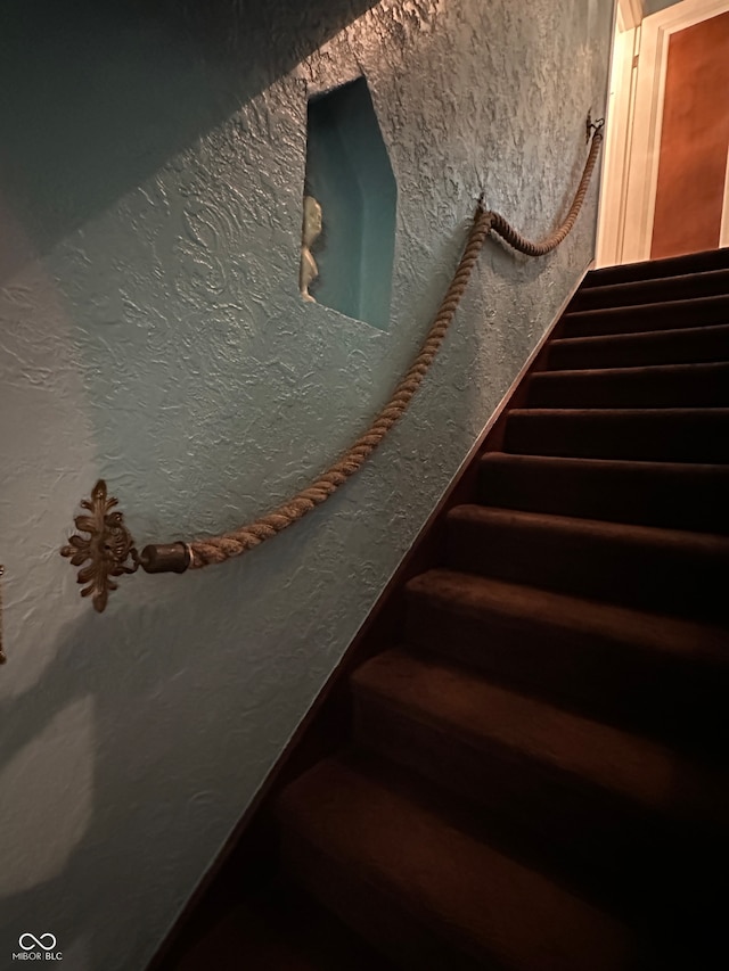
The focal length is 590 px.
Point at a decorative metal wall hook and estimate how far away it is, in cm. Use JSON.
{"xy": [100, 546], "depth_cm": 76.8}
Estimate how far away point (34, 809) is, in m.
0.741
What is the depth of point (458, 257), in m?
1.371
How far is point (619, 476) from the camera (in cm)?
135.4
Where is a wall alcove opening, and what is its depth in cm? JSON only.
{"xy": [351, 205], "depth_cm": 119.8}
